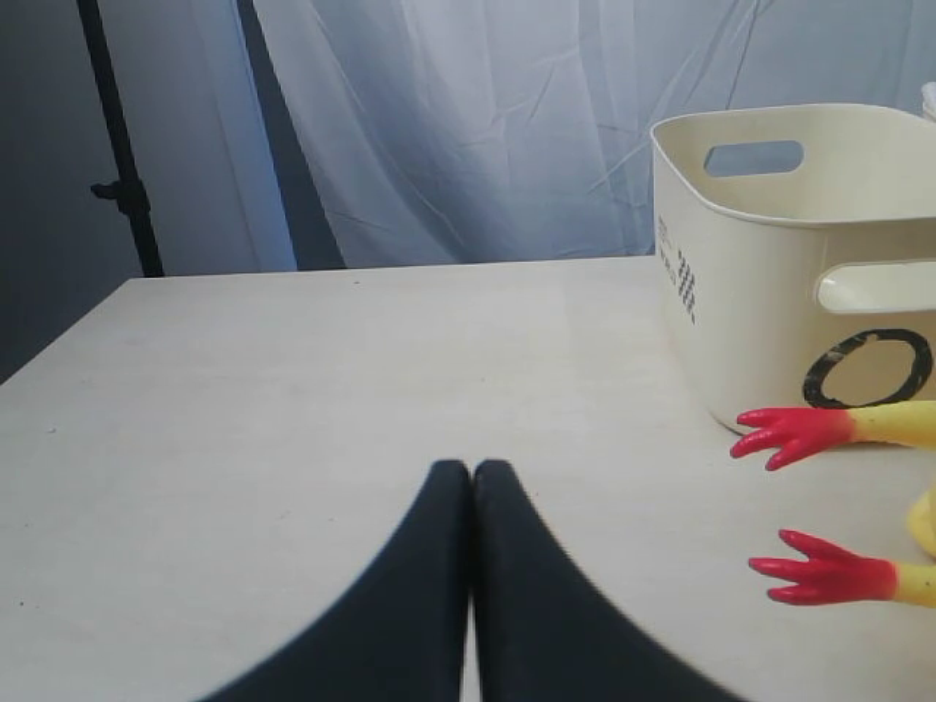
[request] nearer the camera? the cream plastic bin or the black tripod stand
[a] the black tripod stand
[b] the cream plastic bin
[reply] b
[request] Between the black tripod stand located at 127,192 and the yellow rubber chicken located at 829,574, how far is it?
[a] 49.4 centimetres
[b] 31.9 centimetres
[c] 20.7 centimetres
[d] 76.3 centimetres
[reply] d
